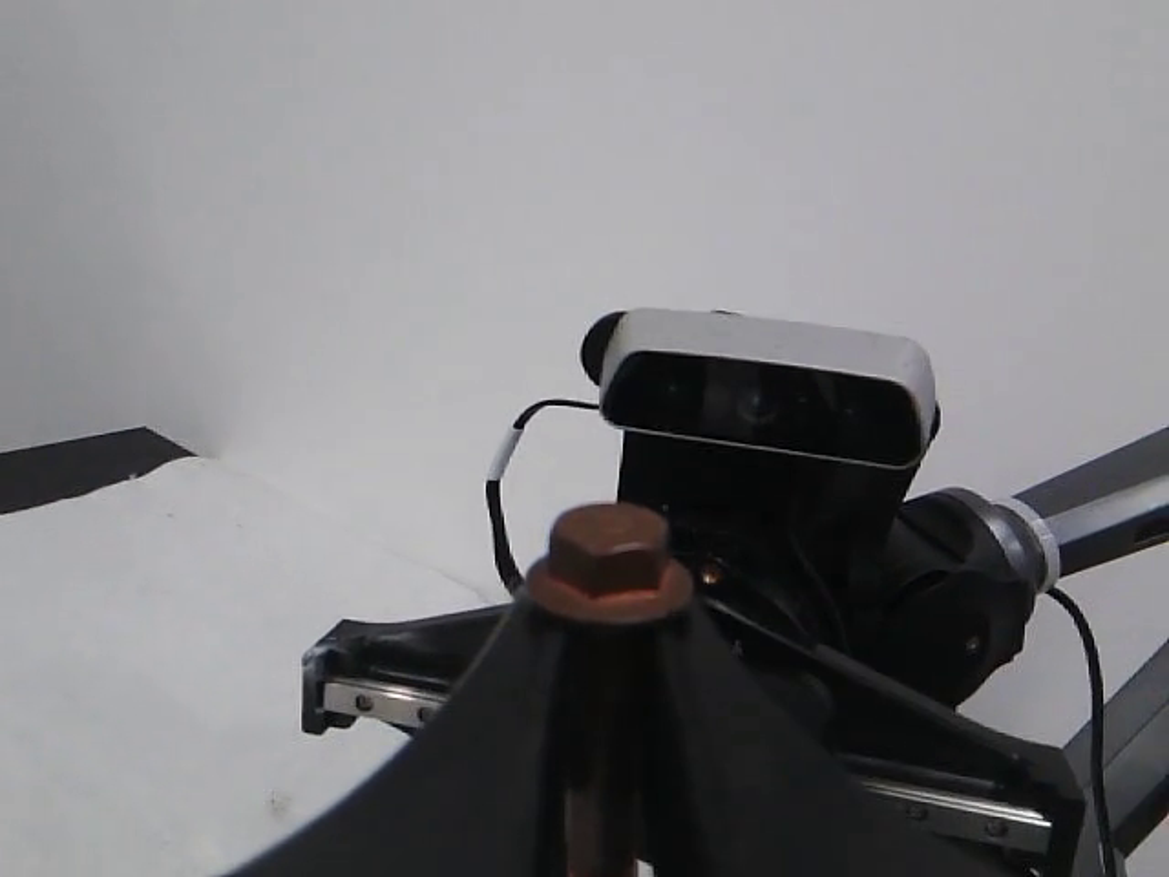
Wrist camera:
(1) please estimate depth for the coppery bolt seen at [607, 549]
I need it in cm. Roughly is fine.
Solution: Roughly 10 cm
